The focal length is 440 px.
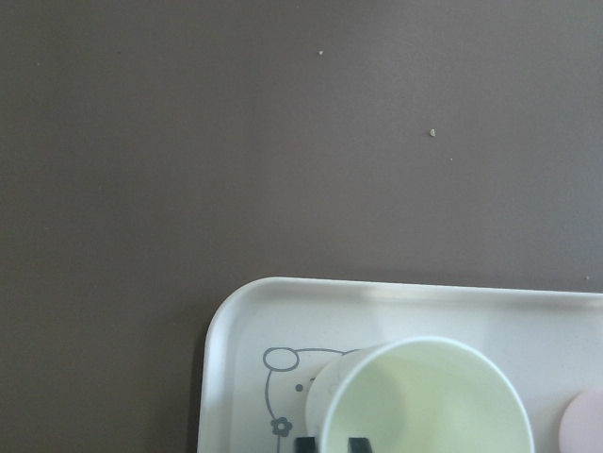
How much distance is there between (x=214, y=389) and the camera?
0.22 metres

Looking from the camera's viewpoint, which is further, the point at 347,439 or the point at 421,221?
the point at 421,221

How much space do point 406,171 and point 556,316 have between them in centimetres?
12.2

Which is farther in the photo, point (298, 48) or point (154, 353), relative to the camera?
point (298, 48)

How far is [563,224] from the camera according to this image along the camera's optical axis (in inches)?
10.45

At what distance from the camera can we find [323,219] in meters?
0.24

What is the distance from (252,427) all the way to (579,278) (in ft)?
0.68

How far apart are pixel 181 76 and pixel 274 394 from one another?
17.7cm

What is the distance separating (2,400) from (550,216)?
12.27 inches

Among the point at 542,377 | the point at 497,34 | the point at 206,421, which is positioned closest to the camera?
the point at 206,421

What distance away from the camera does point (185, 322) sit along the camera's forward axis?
0.22 metres

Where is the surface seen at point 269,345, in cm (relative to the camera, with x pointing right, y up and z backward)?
(-1.7, -6.1, -22.8)

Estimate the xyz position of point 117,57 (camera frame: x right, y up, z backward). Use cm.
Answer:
(-10.0, 9.3, -23.7)

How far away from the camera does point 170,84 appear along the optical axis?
23.9cm

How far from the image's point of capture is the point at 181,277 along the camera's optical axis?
22.7cm

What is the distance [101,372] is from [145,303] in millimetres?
39

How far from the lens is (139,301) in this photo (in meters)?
0.22

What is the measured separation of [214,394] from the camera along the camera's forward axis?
0.22 meters

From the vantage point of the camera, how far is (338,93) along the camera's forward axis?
254mm

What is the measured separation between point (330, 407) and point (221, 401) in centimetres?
6.2

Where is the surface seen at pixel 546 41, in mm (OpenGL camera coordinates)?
(158, 120, -281)

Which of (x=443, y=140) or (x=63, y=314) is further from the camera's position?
(x=443, y=140)

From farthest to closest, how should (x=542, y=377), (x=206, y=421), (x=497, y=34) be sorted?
(x=497, y=34), (x=542, y=377), (x=206, y=421)
